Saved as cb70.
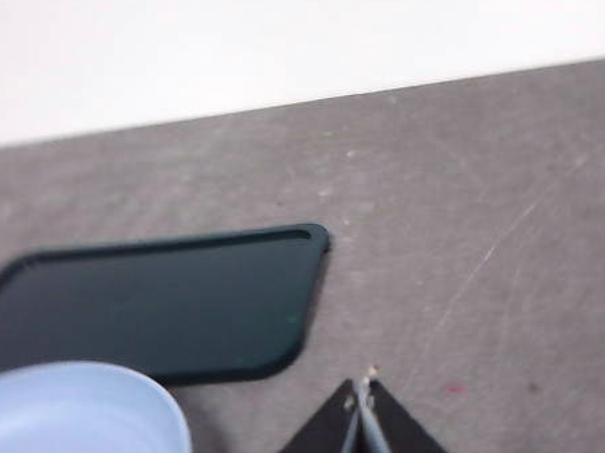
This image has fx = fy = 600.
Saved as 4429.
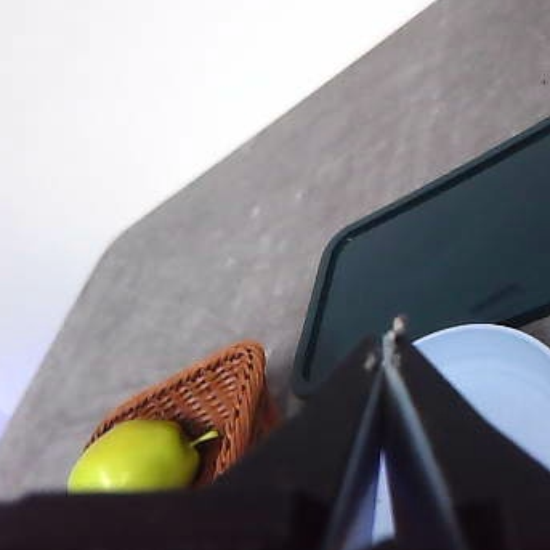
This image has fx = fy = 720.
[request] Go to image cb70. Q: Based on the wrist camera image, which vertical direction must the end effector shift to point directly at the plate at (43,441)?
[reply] down
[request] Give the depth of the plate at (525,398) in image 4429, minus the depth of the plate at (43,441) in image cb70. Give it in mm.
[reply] 49
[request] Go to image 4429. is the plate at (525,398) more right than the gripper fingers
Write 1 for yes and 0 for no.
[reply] 1
